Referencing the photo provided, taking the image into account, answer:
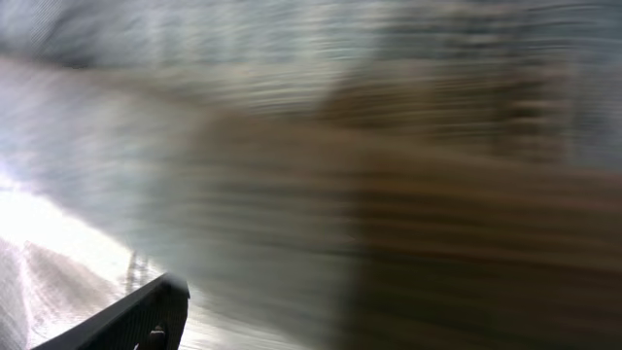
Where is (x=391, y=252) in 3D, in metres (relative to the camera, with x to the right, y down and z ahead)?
(0.029, 0.028, 0.111)

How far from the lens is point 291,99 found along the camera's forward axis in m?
0.115

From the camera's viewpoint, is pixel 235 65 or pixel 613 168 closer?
pixel 613 168

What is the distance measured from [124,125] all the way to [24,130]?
67mm

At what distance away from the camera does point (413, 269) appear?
0.109 meters

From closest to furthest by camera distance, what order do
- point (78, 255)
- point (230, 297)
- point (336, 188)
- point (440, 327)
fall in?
point (440, 327), point (336, 188), point (230, 297), point (78, 255)

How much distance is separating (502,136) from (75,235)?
20.1cm

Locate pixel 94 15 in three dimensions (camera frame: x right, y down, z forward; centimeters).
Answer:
(-9.0, -6.7, 13.2)

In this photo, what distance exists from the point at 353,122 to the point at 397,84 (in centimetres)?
1.9

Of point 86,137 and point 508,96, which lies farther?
point 86,137

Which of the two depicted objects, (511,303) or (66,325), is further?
(66,325)

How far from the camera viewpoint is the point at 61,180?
0.530ft

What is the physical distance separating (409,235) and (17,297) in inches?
9.09

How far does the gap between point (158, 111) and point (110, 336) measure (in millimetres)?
98

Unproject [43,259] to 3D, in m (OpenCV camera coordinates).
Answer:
(-0.151, 0.049, 0.178)

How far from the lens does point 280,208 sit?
0.124m

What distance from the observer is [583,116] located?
8.9 cm

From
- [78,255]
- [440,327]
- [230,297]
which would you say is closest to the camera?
[440,327]

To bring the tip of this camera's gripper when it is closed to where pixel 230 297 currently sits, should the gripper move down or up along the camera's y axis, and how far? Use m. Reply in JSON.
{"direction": "down", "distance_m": 0.019}

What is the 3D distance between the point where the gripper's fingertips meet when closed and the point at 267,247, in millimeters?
38

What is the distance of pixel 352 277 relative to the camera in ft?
0.384

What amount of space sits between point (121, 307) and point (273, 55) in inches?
3.53

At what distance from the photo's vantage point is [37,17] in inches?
5.54

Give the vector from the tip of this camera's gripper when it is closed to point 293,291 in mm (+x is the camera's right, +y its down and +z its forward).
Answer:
(-6, 12, 31)

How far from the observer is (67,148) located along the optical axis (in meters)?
0.156

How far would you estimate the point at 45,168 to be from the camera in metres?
0.163

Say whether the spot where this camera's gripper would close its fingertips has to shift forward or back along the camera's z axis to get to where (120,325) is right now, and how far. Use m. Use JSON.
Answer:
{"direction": "back", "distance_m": 0.032}
